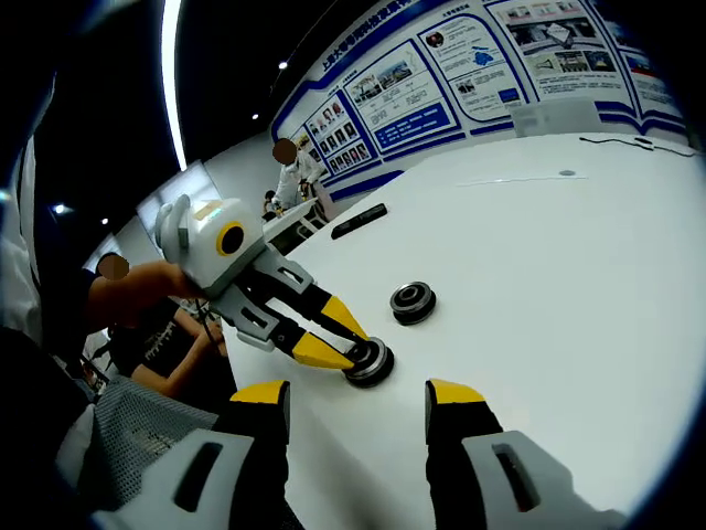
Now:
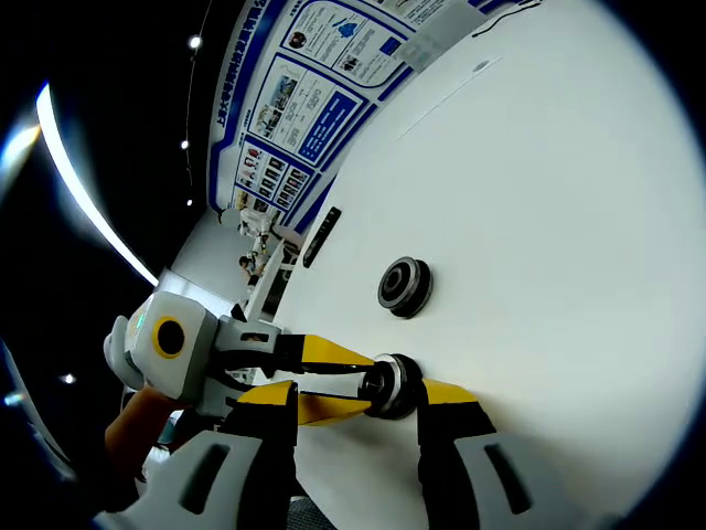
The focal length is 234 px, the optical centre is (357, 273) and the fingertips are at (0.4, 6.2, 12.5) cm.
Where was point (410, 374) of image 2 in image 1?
[387, 361]
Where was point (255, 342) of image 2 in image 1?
[289, 279]
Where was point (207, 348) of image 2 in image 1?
[246, 262]
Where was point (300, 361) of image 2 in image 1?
[319, 311]
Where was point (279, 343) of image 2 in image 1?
[308, 290]
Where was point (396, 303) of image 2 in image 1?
[401, 310]
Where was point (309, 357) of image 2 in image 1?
[327, 311]
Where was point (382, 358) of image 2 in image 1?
[374, 340]
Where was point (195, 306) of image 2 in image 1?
[258, 225]
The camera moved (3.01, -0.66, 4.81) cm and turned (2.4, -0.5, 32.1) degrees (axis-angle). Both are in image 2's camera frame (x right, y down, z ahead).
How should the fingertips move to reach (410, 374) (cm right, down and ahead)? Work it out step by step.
In image 1: (387, 361)
Lens distortion: too large to triangulate
Estimated depth ≈ 12.3 cm
Right of the camera ≈ 3.0 cm
Down from the camera ≈ 5.8 cm
Offset = (right, down, depth) - fingertips = (3.0, 5.8, 12.3) - (0.4, 6.2, 12.5) = (2.6, -0.4, -0.2) cm
Between the fingers? maybe
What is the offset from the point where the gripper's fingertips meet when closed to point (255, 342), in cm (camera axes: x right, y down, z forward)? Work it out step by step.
In image 1: (289, 279)
Lens distortion: too large to triangulate
Estimated depth ≈ 15.1 cm
Right of the camera ≈ -7.3 cm
Down from the camera ≈ 5.0 cm
Offset = (right, down, depth) - fingertips = (-7.3, 5.0, 15.1) - (0.4, 6.2, 12.5) = (-7.7, -1.2, 2.6) cm
Between the fingers? no
